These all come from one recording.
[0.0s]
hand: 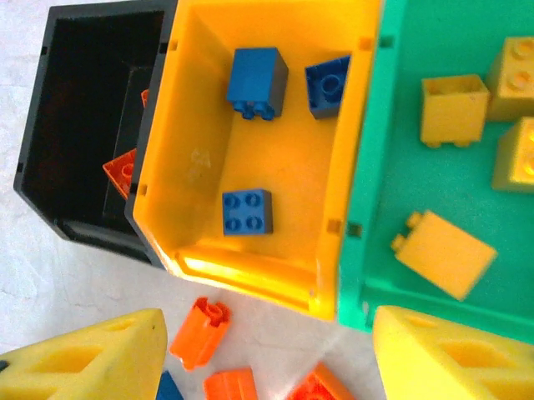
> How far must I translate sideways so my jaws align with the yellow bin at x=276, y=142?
right: 0.7 centimeters
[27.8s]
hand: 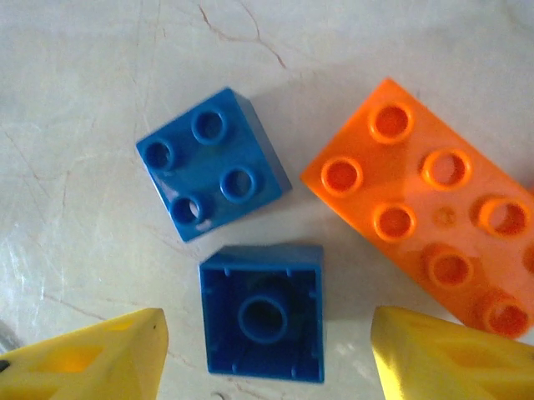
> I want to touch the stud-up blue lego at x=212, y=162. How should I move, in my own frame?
left: 1.4 centimeters, up: 4.4 centimeters, forward: 1.3 centimeters
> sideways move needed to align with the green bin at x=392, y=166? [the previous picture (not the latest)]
right: 8.3 centimeters
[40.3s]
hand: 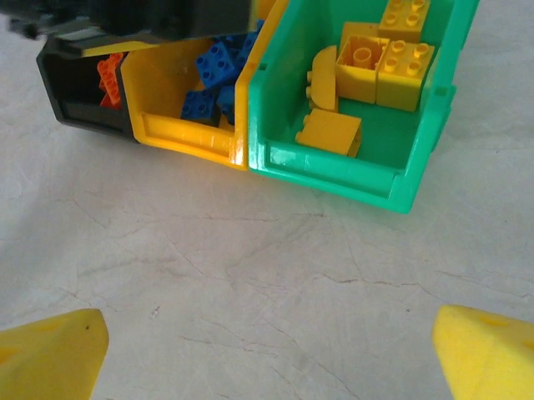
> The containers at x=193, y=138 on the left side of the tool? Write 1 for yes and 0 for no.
1
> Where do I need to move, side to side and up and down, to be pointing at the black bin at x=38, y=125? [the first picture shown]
left: 17.0 centimeters, up: 1.6 centimeters
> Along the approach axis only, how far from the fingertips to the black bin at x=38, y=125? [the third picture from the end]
17.3 centimeters
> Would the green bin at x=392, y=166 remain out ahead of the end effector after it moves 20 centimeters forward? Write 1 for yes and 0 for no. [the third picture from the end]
0
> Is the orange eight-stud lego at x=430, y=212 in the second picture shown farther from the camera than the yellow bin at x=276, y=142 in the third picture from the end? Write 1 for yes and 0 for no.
0
